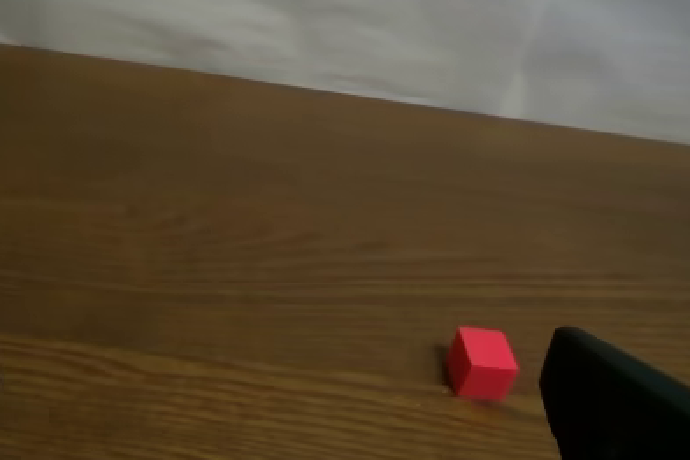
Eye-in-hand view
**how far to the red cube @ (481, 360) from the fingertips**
246mm

